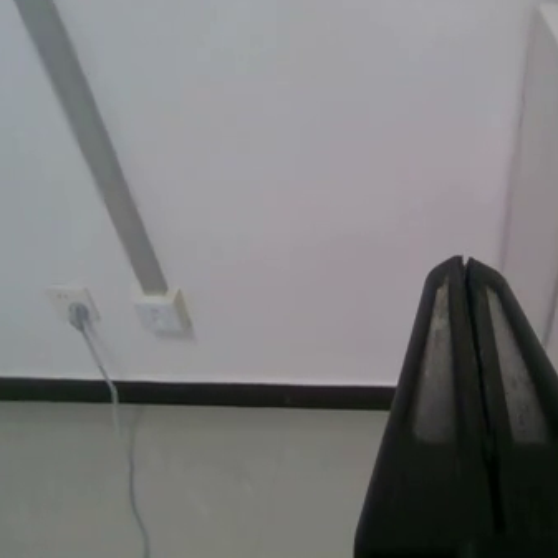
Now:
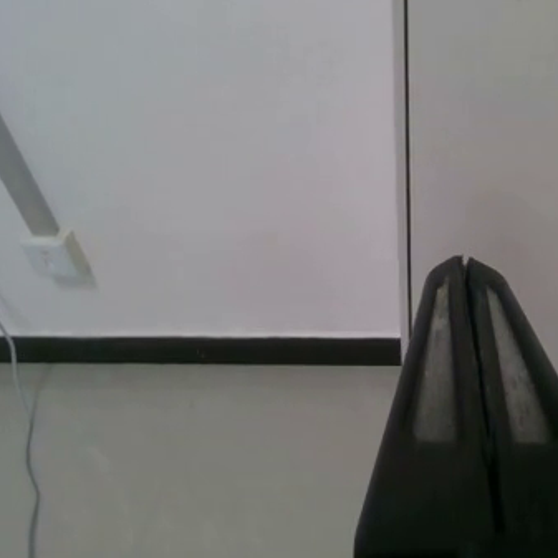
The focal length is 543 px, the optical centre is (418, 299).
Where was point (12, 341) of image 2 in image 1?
[112, 385]
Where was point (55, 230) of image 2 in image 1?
[164, 290]
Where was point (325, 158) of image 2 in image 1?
[431, 232]
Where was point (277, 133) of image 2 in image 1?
[389, 210]
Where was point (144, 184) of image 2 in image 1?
[257, 252]
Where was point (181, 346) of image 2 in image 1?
[270, 393]
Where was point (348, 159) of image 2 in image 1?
[453, 233]
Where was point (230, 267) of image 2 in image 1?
[327, 324]
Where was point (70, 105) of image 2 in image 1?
[198, 184]
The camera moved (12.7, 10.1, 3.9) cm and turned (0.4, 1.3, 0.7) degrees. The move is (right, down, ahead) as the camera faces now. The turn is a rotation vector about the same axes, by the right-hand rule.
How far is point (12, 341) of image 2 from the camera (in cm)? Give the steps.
In image 1: (112, 385)
Lens distortion: small
Corrected for the turn = (112, 385) rotated by (-0.4, -1.3, -0.7) degrees = (96, 394)
Parallax in x = 96 - 12 = 84 px
Pixels from centre = 96 - 418 = -322 px
Depth = (focal length × move right - pixels from centre × move ahead) / parallax = (543 × 12.7 - (-322) × 3.9) / 84 = (6896.1 - (-1255.8)) / 84 = 8151.9 / 84 = 97.0 cm
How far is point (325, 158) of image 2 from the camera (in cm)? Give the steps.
In image 1: (431, 232)
Lens distortion: small
Corrected for the turn = (431, 232) rotated by (-0.4, -1.3, -0.7) degrees = (418, 236)
Parallax in x = 418 - 325 = 93 px
Pixels from centre = 418 - 418 = 0 px
Depth = (focal length × move right - pixels from centre × move ahead) / parallax = (543 × 12.7 - 0 × 3.9) / 93 = (6896.1 - 0) / 93 = 6896.1 / 93 = 74.2 cm
